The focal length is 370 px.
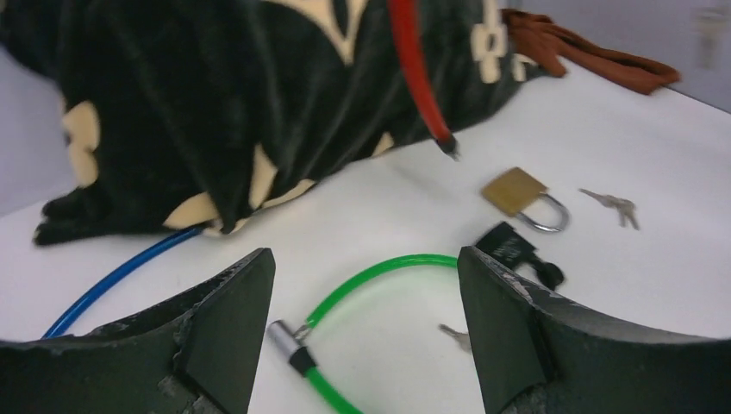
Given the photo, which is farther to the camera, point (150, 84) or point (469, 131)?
point (469, 131)

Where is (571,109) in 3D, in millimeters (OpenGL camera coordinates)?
(315, 156, -583)

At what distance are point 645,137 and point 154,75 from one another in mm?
627

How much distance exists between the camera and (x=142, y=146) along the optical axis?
37.0 centimetres

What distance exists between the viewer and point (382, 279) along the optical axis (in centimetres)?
40.1

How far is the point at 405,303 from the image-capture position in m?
0.381

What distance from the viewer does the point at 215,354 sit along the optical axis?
0.091m

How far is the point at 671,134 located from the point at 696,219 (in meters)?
0.167

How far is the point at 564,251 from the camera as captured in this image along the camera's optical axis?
0.414m

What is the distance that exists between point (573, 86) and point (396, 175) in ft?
1.204

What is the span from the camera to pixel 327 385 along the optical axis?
317mm

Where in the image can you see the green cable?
[379, 267]

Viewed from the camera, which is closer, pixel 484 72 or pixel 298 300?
pixel 298 300

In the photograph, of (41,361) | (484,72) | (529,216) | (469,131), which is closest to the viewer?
(41,361)

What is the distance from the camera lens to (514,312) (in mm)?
91

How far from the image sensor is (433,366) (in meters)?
0.339

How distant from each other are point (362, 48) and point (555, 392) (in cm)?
40.7

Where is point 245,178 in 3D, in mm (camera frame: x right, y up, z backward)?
(-136, 32, -401)
